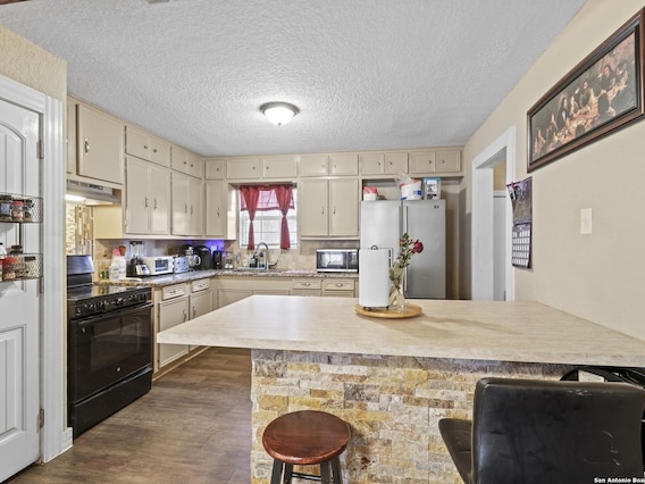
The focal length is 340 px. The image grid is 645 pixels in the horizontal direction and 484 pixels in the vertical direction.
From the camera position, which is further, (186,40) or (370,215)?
(370,215)

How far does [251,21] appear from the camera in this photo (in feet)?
5.76

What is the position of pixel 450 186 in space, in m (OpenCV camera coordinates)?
(1.68, -0.72, 4.37)

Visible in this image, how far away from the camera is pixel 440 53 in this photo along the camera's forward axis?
2.03 m

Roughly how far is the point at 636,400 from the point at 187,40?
7.97 ft

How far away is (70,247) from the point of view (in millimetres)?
3075

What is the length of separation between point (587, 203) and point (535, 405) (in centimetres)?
120

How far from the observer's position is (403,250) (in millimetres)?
1679

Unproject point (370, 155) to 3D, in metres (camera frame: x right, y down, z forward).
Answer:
(0.62, -1.11, 4.28)

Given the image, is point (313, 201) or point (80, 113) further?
point (313, 201)

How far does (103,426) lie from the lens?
2.44 m

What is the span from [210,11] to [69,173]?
5.96 ft

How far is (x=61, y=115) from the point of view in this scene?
217 cm

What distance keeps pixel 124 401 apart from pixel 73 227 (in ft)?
5.28

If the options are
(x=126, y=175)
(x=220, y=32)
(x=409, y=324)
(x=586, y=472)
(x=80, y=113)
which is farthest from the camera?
(x=126, y=175)

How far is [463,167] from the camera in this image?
157 inches

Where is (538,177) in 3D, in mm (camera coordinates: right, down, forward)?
(1333, -395, 2043)

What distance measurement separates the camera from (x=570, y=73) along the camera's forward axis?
1676mm

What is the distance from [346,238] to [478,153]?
184 cm

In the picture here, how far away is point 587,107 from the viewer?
1.54m

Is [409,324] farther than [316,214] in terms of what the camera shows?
No

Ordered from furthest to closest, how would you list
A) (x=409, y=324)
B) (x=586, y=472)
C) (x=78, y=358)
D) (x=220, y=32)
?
1. (x=78, y=358)
2. (x=220, y=32)
3. (x=409, y=324)
4. (x=586, y=472)

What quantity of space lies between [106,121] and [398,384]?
10.6 feet
